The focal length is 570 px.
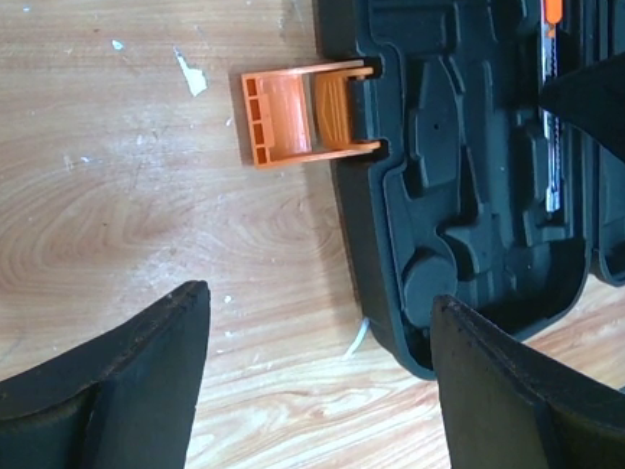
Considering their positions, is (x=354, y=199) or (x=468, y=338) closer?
(x=468, y=338)

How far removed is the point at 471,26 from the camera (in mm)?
263

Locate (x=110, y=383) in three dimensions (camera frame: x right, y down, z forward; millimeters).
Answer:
(-30, 22, 83)

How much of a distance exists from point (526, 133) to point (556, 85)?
0.085ft

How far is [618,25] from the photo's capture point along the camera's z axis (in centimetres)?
29.9

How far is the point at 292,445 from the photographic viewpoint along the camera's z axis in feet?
0.84

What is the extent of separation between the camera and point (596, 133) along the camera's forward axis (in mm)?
257

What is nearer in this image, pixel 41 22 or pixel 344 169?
pixel 41 22

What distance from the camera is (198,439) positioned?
230mm

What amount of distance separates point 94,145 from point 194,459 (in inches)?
5.16

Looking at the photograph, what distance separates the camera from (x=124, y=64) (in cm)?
19.2

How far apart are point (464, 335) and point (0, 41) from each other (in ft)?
0.52

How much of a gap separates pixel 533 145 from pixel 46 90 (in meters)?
0.22

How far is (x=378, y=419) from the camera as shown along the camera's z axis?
28.5 centimetres

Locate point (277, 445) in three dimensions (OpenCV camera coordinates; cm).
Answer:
(-1.5, 9.4, 25.2)

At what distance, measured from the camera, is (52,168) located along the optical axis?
185mm

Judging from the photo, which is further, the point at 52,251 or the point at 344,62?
the point at 344,62

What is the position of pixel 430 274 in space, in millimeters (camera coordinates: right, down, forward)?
(54, 19, 259)

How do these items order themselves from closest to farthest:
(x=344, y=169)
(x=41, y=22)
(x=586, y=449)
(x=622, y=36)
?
(x=586, y=449) → (x=41, y=22) → (x=344, y=169) → (x=622, y=36)

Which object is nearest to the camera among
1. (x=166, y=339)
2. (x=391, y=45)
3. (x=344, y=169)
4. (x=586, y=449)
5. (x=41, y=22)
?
(x=586, y=449)

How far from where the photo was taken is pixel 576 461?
0.06 metres

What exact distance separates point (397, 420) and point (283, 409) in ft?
0.24

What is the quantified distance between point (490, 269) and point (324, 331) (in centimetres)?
9.6
